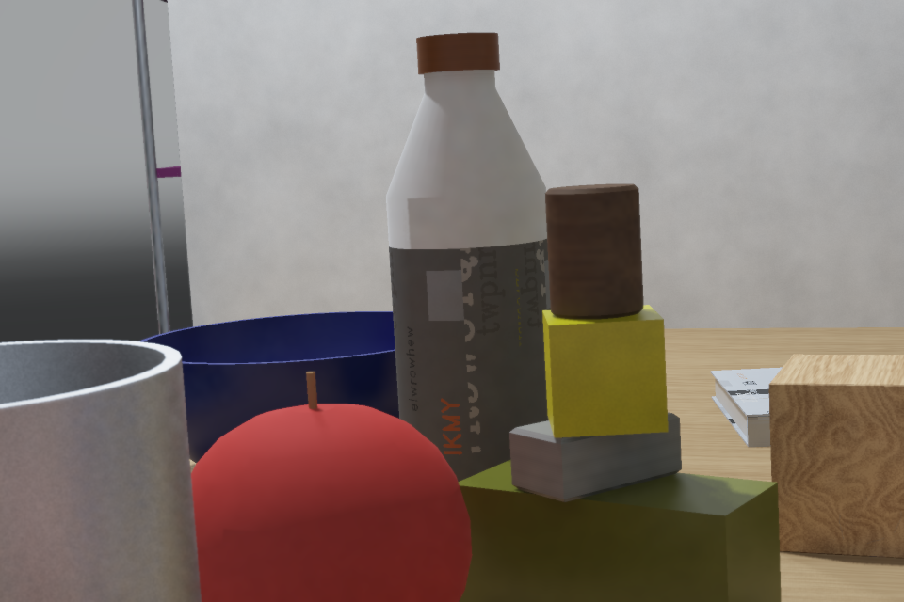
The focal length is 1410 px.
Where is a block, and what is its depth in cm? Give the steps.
Location: (590, 460)
Edge pixels: (511, 464), (680, 452)
Size in pixels = √((680 - 511)² + (464 - 452)²) = 169 px
Real size ≈ 5.5 cm
Depth = focal length · real size / size in pixels = 1410 · 5.5 / 169 = 45.9 cm
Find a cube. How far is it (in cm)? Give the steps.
Location: (605, 374)
Edge pixels: (545, 374), (664, 368)
Size in pixels = √((664 - 545)² + (374 - 368)²) = 119 px
Real size ≈ 3.5 cm
Depth = focal length · real size / size in pixels = 1410 · 3.5 / 119 = 41.5 cm
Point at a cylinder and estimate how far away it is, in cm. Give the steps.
Location: (594, 251)
Edge pixels: (591, 184), (597, 318)
Size in pixels = √((597 - 591)² + (318 - 184)²) = 134 px
Real size ≈ 4.0 cm
Depth = focal length · real size / size in pixels = 1410 · 4.0 / 134 = 42.1 cm
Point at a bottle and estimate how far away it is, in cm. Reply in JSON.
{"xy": [467, 261], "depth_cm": 49.4}
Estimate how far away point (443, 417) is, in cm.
50.3
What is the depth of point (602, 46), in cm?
101.8
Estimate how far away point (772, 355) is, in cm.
89.2
